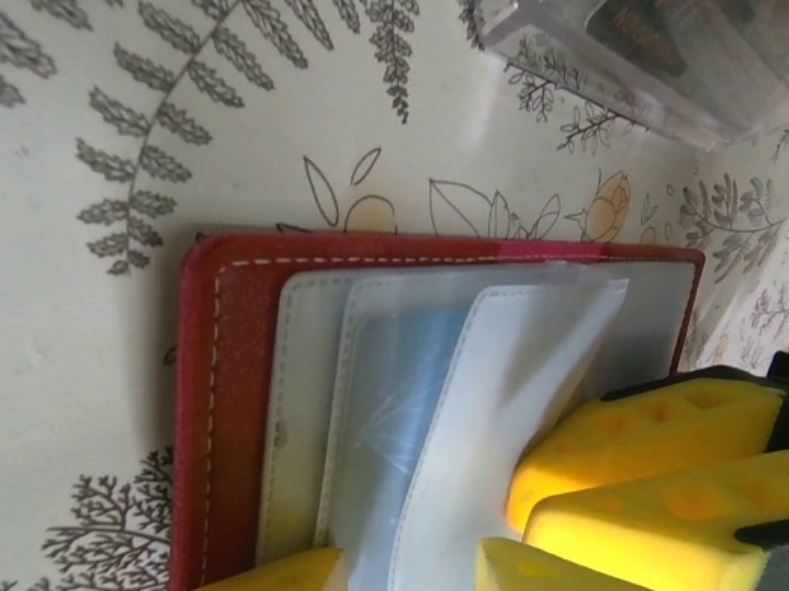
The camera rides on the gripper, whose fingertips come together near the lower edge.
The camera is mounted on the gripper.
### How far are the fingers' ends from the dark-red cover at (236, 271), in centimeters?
Around 5.4 centimeters, I'd say.

